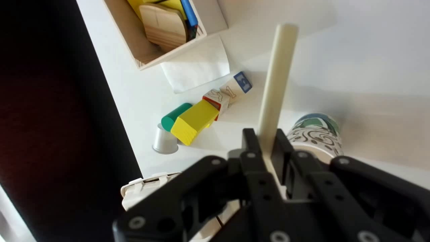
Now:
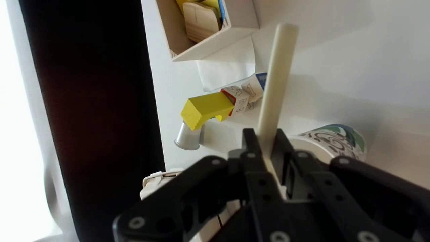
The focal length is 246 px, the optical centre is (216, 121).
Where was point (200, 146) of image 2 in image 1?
[178, 148]
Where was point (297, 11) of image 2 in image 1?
[266, 12]
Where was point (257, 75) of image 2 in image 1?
[235, 76]
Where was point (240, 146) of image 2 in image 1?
[221, 141]
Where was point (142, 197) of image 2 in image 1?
[126, 207]
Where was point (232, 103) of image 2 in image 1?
[217, 109]
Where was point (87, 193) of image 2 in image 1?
[46, 209]
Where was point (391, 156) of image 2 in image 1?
[359, 134]
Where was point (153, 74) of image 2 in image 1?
[108, 78]
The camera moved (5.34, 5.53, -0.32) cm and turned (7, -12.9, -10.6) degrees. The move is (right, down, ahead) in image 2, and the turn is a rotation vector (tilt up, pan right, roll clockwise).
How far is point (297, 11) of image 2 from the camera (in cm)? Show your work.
Match in image 1: (266, 12)
Lens distortion: small
Corrected for the turn = (266, 12) rotated by (-7, 12.9, 10.6) degrees = (341, 55)
Parallax in x = 341 − 297 = 44 px
Pixels from centre = 341 − 216 = 125 px
Depth = (focal length × move right − pixels from centre × move ahead) ÷ parallax = (246 × 5.34 − 125 × (-0.32)) ÷ 44 = (1313.64 − (-40)) ÷ 44 = 1353.64 ÷ 44 = 30.8 cm
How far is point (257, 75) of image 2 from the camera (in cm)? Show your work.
Match in image 1: (235, 76)
Lens distortion: small
Corrected for the turn = (235, 76) rotated by (-7, 12.9, 10.6) degrees = (297, 115)
Parallax in x = 297 − 257 = 40 px
Pixels from centre = 297 − 216 = 81 px
Depth = (focal length × move right − pixels from centre × move ahead) ÷ parallax = (246 × 5.34 − 81 × (-0.32)) ÷ 40 = (1313.64 − (-25.92)) ÷ 40 = 1339.56 ÷ 40 = 33.5 cm
